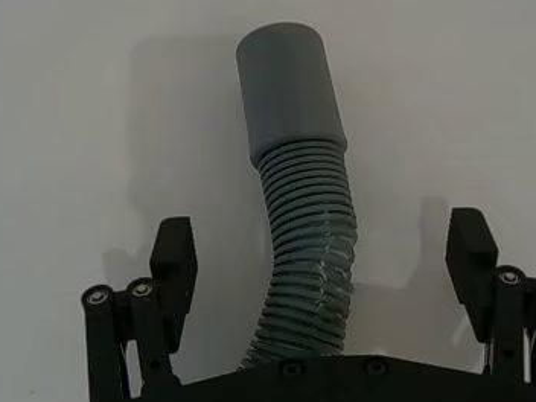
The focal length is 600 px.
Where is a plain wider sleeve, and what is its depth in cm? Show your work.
Location: (288, 92)
Endpoints: (243, 98), (333, 82)
Size in the image = sqrt((333 - 243)^2 + (98 - 82)^2) = 91 px
Real size ≈ 2.5 cm
Depth = focal length * real size / size in the image = 600 * 2.5 / 91 = 16.5 cm
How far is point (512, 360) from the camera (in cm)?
13.2
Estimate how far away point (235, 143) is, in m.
0.185
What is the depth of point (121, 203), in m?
0.178
